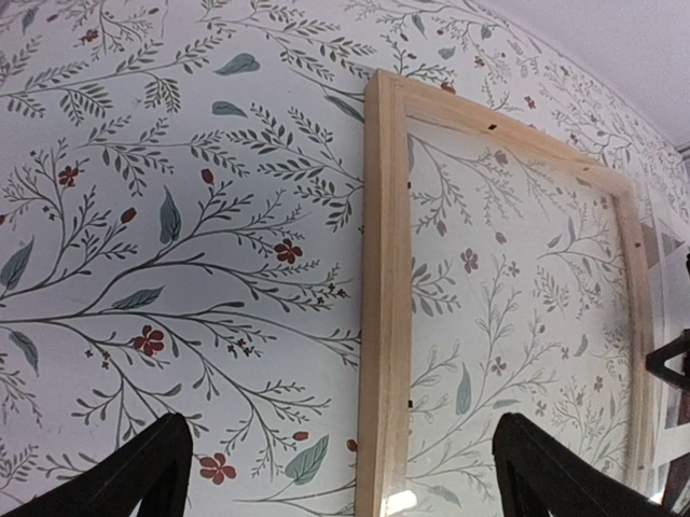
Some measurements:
Looking through the camera, the point at (x=69, y=410) is about 5.6 in away.
The point at (x=635, y=131) sits deeper in the scene than the point at (x=132, y=315), by 11.0 in.
From the lens, the point at (x=541, y=422) is about 9.5 in away.
Measured point to point, the point at (x=635, y=131) and the point at (x=54, y=55) are 29.0 in apart.
